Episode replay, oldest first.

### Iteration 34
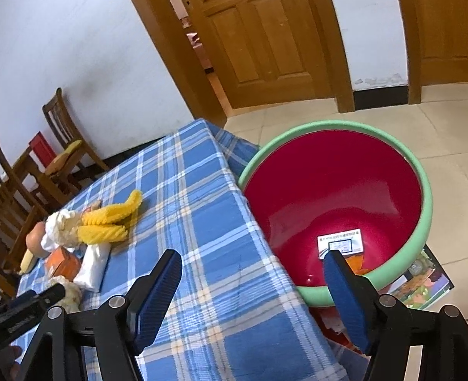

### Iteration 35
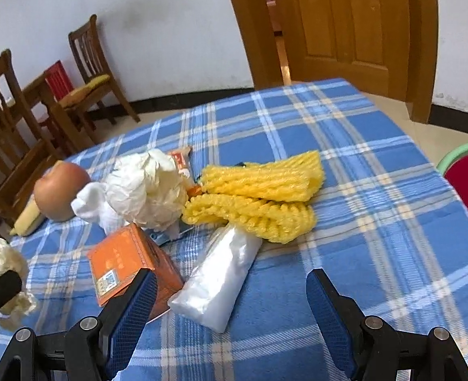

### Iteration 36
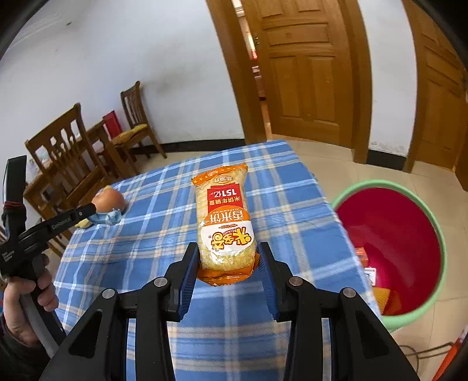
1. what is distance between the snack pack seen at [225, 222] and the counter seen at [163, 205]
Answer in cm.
23.3 cm
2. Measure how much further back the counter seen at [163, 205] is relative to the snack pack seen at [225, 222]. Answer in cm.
20.0 cm
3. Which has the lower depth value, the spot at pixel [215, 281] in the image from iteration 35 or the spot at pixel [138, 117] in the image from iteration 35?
the spot at pixel [215, 281] in the image from iteration 35
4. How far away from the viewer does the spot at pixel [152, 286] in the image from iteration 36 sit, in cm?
6.9 cm
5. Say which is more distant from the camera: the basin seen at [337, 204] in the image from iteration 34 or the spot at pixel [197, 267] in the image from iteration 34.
the basin seen at [337, 204] in the image from iteration 34
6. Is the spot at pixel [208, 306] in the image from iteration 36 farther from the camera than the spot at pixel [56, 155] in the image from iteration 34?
no
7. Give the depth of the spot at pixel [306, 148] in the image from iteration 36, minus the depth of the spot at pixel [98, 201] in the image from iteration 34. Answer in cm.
96.4 cm
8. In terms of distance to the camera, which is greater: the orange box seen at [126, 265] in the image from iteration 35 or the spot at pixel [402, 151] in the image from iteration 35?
the spot at pixel [402, 151] in the image from iteration 35
